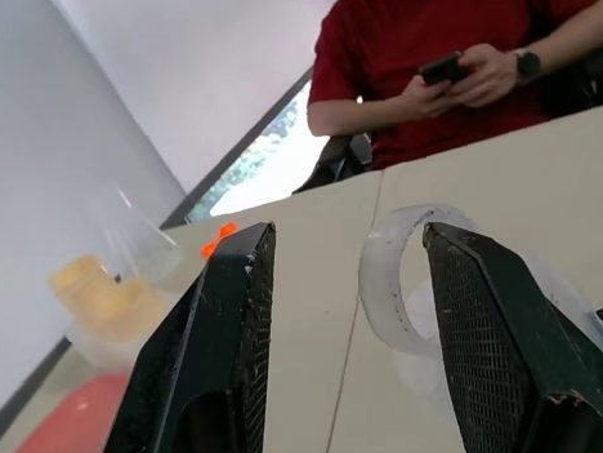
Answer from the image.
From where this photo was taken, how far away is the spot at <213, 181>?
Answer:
Close to 111.0 cm.
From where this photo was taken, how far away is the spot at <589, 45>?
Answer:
Close to 90.6 cm.
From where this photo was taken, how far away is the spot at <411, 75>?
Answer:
Close to 102.6 cm.
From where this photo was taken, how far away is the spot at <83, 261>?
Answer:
Close to 52.5 cm.
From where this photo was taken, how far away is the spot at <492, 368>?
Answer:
Close to 7.0 cm.
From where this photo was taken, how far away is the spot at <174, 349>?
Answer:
Close to 6.8 cm.
